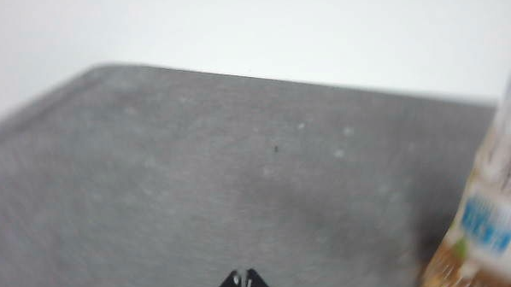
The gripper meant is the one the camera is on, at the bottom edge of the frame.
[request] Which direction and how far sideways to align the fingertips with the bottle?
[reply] 5.5 inches right.
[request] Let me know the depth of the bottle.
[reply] 9.7 inches.
